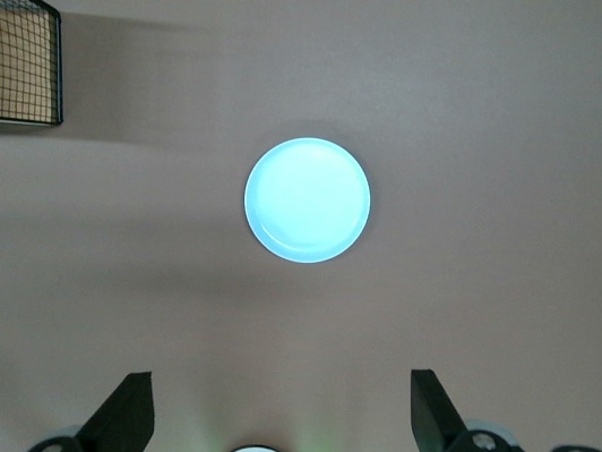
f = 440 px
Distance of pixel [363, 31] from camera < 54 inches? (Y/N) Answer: Y
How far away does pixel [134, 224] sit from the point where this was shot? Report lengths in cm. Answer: It's 67.1 centimetres away.
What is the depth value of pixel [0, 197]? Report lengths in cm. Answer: 66.3 centimetres.
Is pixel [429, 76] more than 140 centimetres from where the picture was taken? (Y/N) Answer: N
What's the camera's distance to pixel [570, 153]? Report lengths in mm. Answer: Pixel [570, 153] sits about 649 millimetres away.
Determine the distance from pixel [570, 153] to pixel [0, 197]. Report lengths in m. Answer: roughly 0.865 metres
